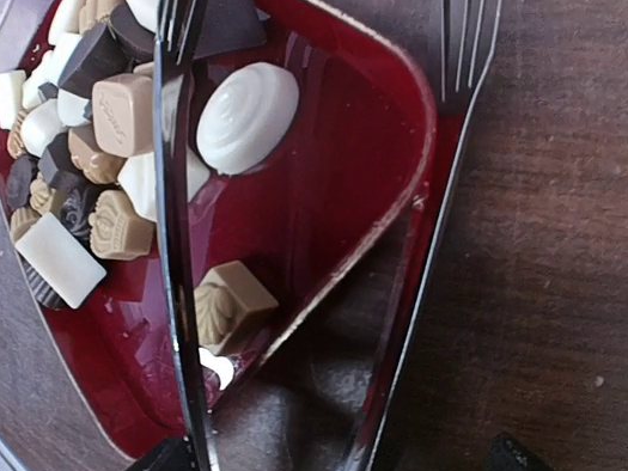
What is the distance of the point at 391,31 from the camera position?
0.114 meters

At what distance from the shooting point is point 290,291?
12.2 centimetres

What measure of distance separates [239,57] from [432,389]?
0.123m

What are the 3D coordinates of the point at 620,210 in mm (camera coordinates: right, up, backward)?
(79, 7, -84)

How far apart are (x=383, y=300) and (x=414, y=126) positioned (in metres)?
0.050

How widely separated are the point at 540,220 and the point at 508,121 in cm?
2.8

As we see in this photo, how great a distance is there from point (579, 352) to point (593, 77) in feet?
0.246

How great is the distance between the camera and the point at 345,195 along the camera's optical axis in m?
0.117

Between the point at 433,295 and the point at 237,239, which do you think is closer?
the point at 433,295

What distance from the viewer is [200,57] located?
4.58 inches

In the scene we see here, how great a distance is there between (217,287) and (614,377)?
11.3 centimetres

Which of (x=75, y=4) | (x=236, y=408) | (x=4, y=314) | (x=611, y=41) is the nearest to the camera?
(x=611, y=41)

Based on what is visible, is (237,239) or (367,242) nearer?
(367,242)

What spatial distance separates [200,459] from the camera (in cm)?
8.8

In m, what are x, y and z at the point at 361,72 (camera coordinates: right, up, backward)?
(0.014, 0.049, -0.116)

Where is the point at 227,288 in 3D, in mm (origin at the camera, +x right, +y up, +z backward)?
(-25, -15, -114)

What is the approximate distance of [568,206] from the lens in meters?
0.091

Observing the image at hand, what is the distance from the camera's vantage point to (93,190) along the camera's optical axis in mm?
151

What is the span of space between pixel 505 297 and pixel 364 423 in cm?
5.5

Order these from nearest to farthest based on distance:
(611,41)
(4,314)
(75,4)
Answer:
1. (611,41)
2. (75,4)
3. (4,314)

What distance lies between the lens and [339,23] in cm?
10.5

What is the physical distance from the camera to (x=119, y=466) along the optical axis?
0.525 feet

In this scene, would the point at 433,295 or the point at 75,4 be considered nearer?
the point at 433,295
